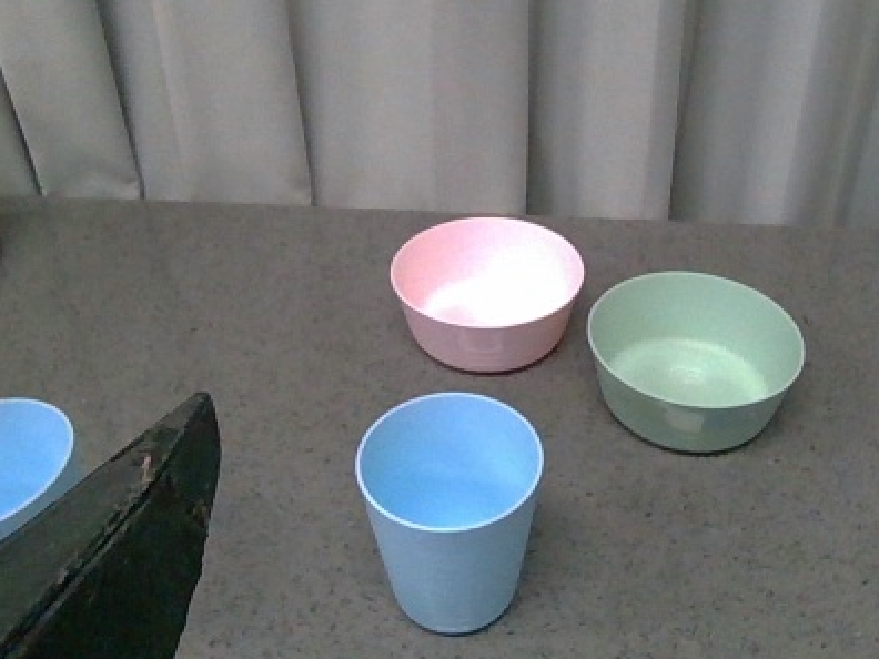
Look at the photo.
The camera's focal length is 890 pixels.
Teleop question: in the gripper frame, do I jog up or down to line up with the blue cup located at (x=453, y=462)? down
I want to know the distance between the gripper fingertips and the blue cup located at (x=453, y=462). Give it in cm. 32.8 cm
